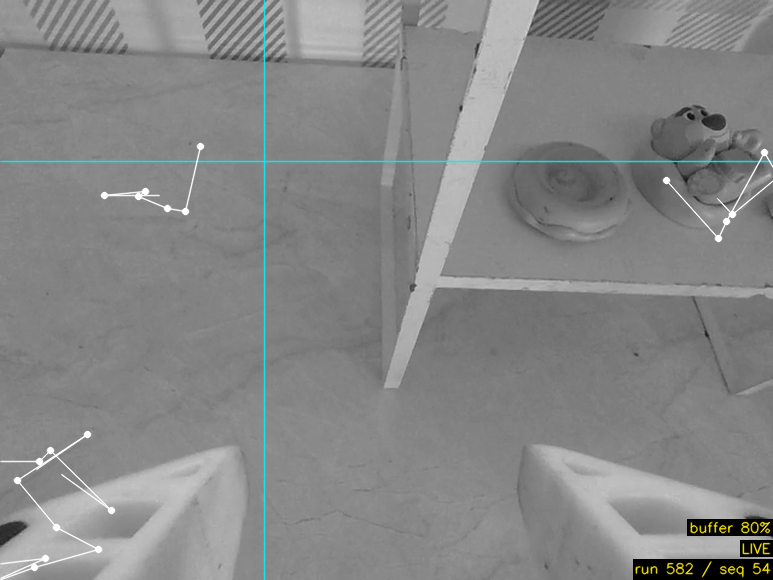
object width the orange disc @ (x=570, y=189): 59 mm
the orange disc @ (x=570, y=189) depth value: 235 mm
